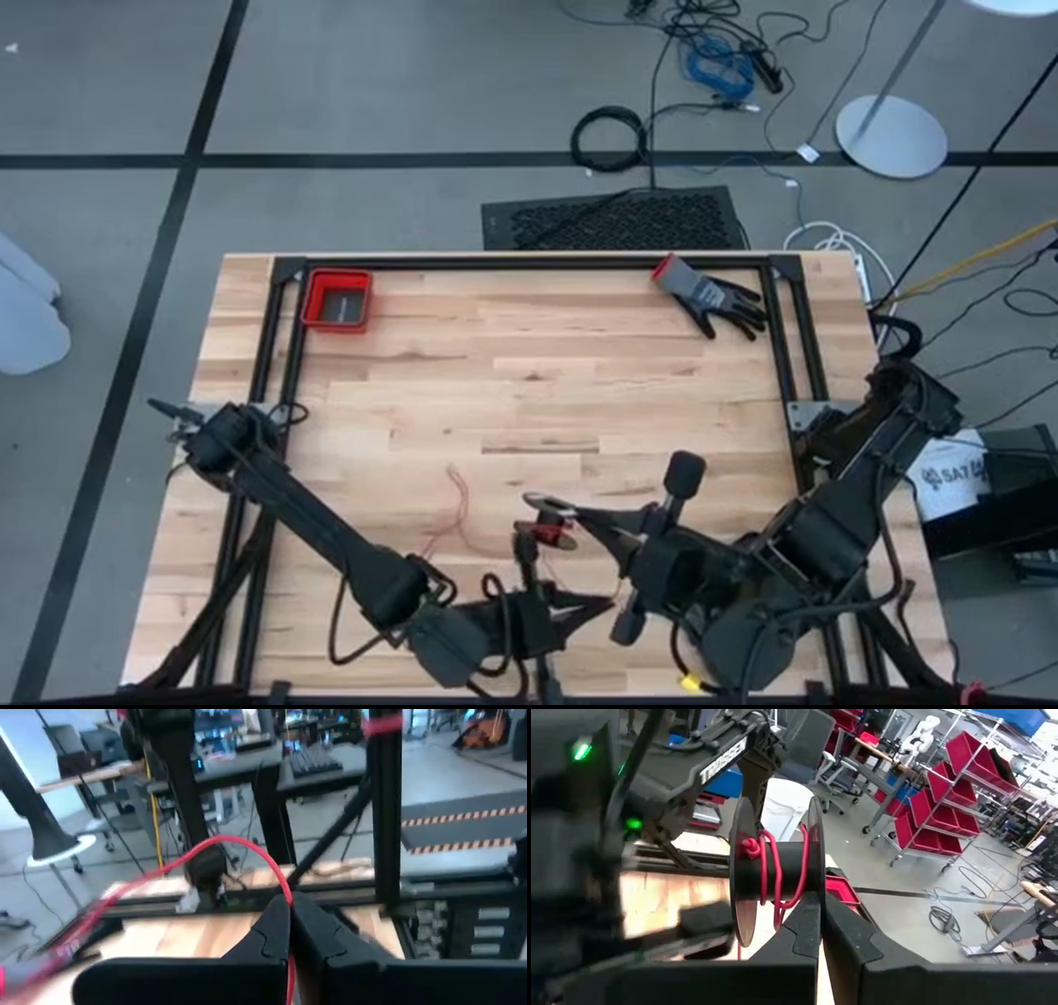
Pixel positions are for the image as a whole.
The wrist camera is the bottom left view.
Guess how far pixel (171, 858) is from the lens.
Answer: 281.2 cm.
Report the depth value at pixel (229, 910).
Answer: 58.0 cm.
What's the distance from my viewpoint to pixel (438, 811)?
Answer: 250.6 cm.
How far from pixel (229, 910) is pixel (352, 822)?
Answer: 31.2 cm.
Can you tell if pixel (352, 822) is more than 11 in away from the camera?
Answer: Yes.
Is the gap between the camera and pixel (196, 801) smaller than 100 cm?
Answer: Yes.
